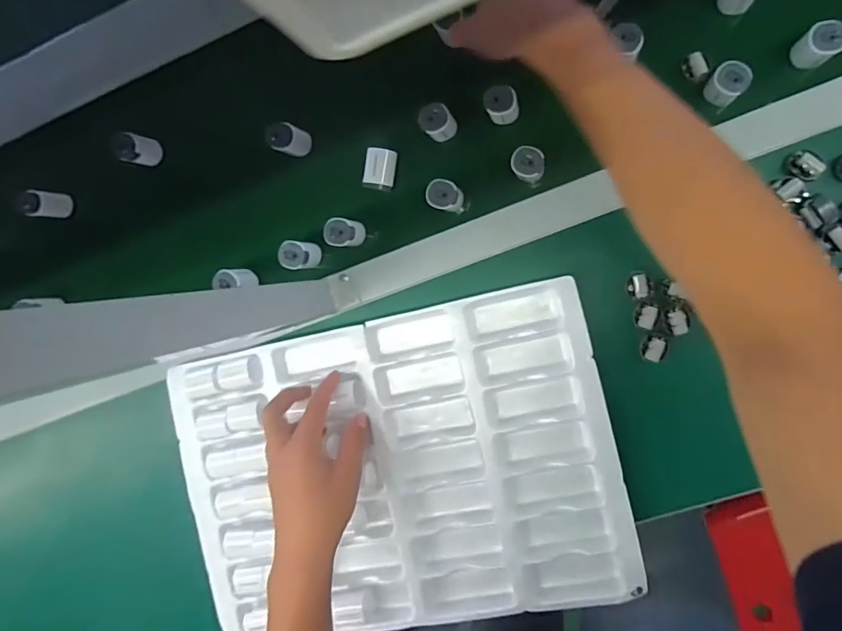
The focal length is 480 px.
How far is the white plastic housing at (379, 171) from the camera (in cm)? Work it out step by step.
Opposite edges: (382, 147), (376, 189)
Actual span ≈ 4.5 cm
Apparent span = sqrt((382 - 376)^2 + (189 - 147)^2) = 42 px
Depth = focal length * actual span / apparent span = 480 * 4.5 / 42 = 51.4 cm
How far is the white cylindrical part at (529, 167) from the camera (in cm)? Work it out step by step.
Opposite edges: (527, 145), (527, 183)
Actual span ≈ 3.9 cm
Apparent span = 183 - 145 = 38 px
Depth = focal length * actual span / apparent span = 480 * 3.9 / 38 = 49.3 cm
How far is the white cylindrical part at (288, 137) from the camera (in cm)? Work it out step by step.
Opposite edges: (265, 131), (312, 147)
Actual span ≈ 5.4 cm
Apparent span = sqrt((312 - 265)^2 + (147 - 131)^2) = 50 px
Depth = focal length * actual span / apparent span = 480 * 5.4 / 50 = 51.8 cm
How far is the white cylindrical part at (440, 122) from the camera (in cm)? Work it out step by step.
Opposite edges: (426, 104), (448, 141)
Actual span ≈ 4.3 cm
Apparent span = sqrt((448 - 426)^2 + (141 - 104)^2) = 43 px
Depth = focal length * actual span / apparent span = 480 * 4.3 / 43 = 48.0 cm
